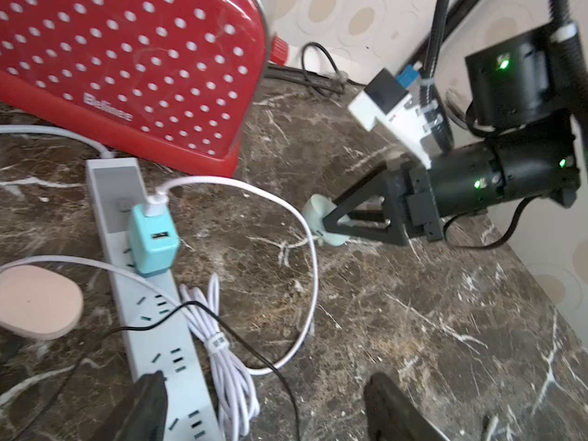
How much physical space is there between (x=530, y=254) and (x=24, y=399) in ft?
2.76

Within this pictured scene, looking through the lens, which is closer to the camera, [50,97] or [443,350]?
[50,97]

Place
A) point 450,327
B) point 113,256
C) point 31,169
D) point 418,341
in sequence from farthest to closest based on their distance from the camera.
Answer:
point 450,327, point 418,341, point 31,169, point 113,256

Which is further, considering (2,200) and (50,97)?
(50,97)

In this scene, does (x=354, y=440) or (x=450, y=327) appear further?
(x=450, y=327)

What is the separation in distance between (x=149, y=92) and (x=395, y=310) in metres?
0.37

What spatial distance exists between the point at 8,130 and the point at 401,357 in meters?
0.47

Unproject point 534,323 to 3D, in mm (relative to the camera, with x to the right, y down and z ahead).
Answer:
(396, 159, 564)

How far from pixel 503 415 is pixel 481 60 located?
0.39 metres

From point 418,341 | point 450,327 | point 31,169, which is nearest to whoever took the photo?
point 31,169

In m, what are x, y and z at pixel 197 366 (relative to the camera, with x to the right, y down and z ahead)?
(-0.074, 0.103, 0.230)

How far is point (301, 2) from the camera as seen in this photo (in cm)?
56.2

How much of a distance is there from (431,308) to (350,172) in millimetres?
222

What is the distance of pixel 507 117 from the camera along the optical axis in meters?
0.27

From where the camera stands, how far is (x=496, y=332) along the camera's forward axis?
497 mm

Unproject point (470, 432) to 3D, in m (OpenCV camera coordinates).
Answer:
(0.195, 0.222, 0.375)

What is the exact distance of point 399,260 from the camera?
1.539 feet

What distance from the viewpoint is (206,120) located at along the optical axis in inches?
11.57

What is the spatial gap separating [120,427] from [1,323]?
19.8cm

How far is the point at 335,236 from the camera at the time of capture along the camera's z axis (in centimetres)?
34.0

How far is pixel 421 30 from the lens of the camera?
0.74 meters

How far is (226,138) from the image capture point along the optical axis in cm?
31.5

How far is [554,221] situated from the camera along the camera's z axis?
2.191 ft
